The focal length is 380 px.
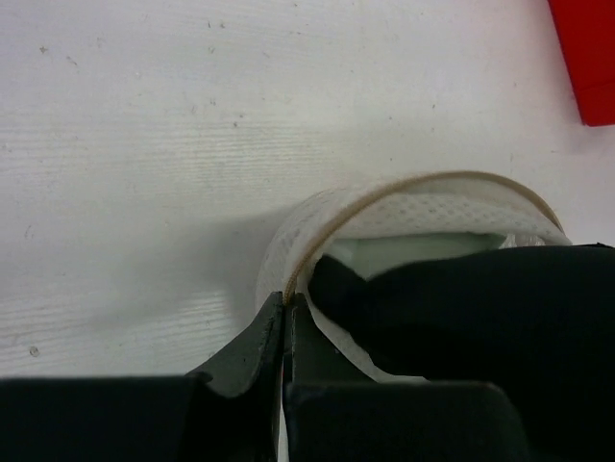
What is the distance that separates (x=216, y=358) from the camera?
0.274ft

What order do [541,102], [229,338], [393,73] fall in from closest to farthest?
[229,338]
[393,73]
[541,102]

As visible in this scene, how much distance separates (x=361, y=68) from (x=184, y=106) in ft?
0.418

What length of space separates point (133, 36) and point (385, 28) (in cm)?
17.3

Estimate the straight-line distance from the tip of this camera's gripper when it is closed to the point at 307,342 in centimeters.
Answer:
5.6

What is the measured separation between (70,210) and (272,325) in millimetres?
153

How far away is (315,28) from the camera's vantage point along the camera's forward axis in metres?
0.249

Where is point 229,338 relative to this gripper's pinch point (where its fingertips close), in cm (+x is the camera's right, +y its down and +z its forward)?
(-4.6, 4.2, 8.9)

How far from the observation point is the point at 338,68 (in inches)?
10.17

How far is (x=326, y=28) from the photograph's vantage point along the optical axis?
0.252m

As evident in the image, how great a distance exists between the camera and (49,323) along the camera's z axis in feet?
0.639

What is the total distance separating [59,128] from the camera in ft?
0.627

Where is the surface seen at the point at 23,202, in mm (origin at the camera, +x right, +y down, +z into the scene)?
(-146, -16, 187)

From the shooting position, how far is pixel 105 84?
0.652 ft

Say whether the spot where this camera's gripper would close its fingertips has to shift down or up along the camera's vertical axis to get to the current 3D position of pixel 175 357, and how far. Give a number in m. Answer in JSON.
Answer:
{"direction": "down", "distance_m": 0.050}

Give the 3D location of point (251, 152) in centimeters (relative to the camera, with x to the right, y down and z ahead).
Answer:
(-3.9, -5.1, 23.5)

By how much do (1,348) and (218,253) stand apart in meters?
0.118

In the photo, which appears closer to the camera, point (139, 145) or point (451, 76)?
point (139, 145)

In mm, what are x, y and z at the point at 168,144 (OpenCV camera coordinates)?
(-83, -51, 214)

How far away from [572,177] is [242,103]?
34.4 centimetres

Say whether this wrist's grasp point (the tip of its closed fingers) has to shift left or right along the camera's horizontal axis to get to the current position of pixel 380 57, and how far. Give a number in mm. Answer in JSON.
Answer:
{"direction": "right", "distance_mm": 57}

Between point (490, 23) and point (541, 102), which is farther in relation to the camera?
point (541, 102)

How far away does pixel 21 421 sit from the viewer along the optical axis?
0.031 m

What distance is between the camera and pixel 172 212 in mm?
217

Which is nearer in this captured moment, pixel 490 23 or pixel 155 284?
pixel 155 284

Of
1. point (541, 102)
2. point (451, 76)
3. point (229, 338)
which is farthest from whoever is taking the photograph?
point (541, 102)

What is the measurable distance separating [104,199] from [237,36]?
12.5 centimetres
